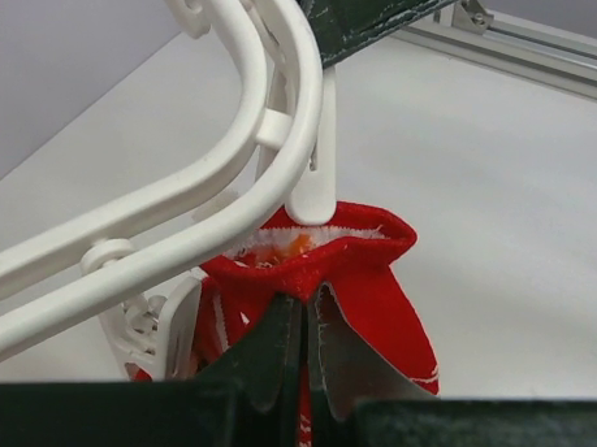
Let me know the depth of the red sock at x=380, y=280. Use cm.
About 15.7 centimeters.
Which one is deeper in the image, point x=350, y=150 or point x=272, y=33?
Point x=350, y=150 is further away.
Compute the depth of the white clip at x=316, y=183 in camera coordinates. Use cm.
Estimated at 14.1 centimeters.
In terms of depth, which comes first from the camera: point x=121, y=65 or point x=454, y=207?
Should be point x=454, y=207.
